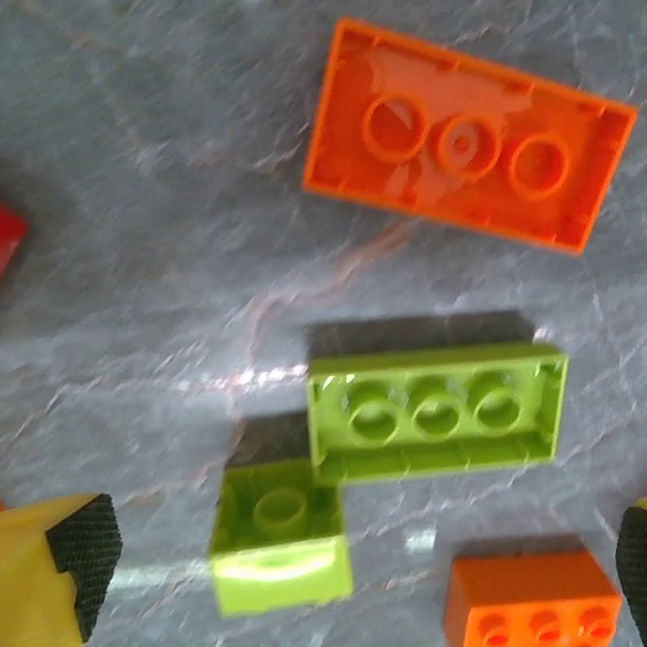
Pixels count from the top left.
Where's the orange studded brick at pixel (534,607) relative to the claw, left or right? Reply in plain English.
The orange studded brick at pixel (534,607) is positioned to the gripper's right.
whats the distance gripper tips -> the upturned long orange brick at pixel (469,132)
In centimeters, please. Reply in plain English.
The gap from the gripper tips to the upturned long orange brick at pixel (469,132) is around 7.9 cm.
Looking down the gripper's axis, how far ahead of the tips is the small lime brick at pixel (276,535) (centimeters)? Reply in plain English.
In the gripper's forward direction, the gap from the tips to the small lime brick at pixel (276,535) measures 1.9 cm.
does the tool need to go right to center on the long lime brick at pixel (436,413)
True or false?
True
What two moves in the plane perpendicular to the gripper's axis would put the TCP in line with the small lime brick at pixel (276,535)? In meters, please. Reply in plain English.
The sideways and vertical offset from the gripper's axis to the small lime brick at pixel (276,535) is 0.021 m left and 0.025 m down.
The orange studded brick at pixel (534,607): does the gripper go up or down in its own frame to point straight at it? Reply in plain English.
In the gripper's own frame, pointing straight at the orange studded brick at pixel (534,607) requires the gripper to move down.
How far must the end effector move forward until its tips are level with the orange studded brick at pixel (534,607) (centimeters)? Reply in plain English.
The approach-axis offset between the TCP and the orange studded brick at pixel (534,607) is 3.5 cm.
